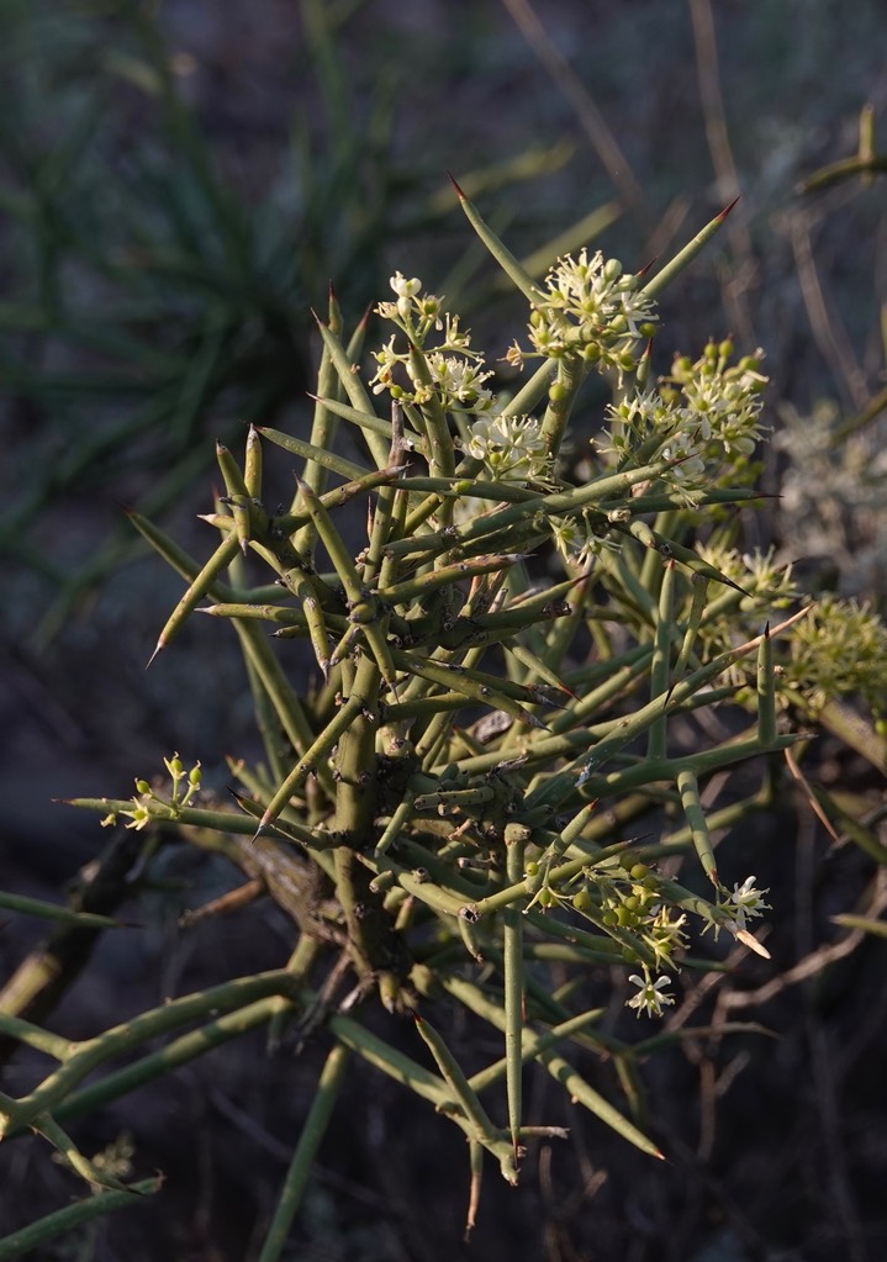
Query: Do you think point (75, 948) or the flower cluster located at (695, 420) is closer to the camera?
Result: the flower cluster located at (695, 420)
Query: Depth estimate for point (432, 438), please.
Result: 35.2 centimetres
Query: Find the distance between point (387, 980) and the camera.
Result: 42.4 centimetres
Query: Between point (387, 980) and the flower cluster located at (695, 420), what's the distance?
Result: 14.5 centimetres
